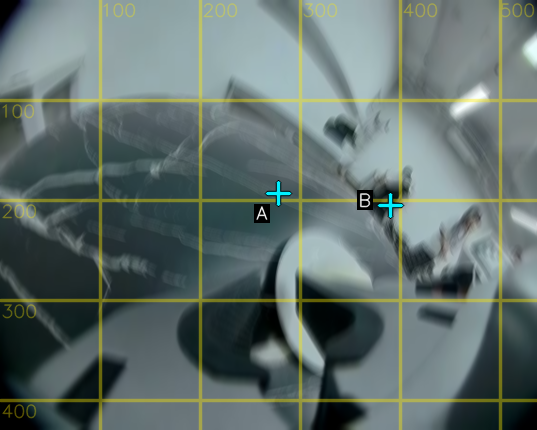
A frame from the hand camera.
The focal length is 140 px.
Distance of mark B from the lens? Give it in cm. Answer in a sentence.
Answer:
Its depth is about 205 centimetres.
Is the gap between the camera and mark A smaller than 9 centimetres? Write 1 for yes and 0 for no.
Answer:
0
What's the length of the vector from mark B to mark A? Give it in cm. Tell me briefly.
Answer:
Estimated: 285 centimetres.
